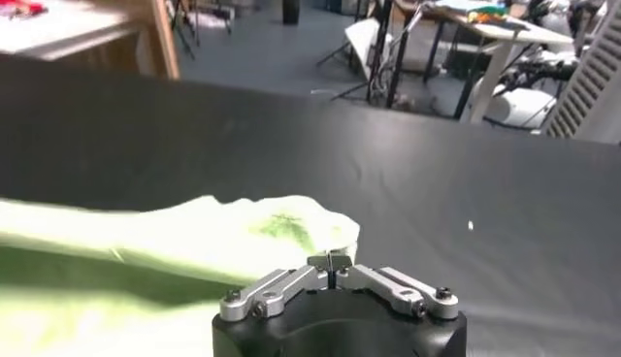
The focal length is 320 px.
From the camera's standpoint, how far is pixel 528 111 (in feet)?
7.465

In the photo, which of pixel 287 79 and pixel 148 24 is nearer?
pixel 148 24

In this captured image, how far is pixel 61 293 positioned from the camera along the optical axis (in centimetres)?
23.4

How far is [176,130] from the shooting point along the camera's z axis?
17.21 inches

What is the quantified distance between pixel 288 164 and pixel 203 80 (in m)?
2.670

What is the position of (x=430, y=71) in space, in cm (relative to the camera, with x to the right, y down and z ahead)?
(118.7, -112.9, 320.5)

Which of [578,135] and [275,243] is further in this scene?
[578,135]

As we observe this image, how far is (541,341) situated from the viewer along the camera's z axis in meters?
0.237

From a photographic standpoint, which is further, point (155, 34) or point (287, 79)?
point (287, 79)

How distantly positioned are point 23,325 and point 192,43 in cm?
392.4

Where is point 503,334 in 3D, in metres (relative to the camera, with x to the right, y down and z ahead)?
(0.144, 0.114, 0.240)

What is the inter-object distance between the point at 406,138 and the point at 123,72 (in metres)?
0.517

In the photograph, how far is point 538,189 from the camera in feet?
1.288

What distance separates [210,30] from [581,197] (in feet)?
14.693

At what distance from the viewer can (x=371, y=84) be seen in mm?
2229

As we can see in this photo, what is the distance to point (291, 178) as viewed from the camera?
14.65 inches

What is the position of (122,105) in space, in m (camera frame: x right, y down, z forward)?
(-0.288, -0.119, 0.481)

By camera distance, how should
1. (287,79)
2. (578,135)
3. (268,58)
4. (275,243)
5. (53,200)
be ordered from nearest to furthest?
(275,243)
(53,200)
(578,135)
(287,79)
(268,58)

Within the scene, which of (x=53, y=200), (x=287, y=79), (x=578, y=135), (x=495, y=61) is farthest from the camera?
(x=287, y=79)

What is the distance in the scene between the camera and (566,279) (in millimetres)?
285

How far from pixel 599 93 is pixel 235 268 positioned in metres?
1.163

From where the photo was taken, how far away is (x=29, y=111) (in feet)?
1.464

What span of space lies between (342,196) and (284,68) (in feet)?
9.946
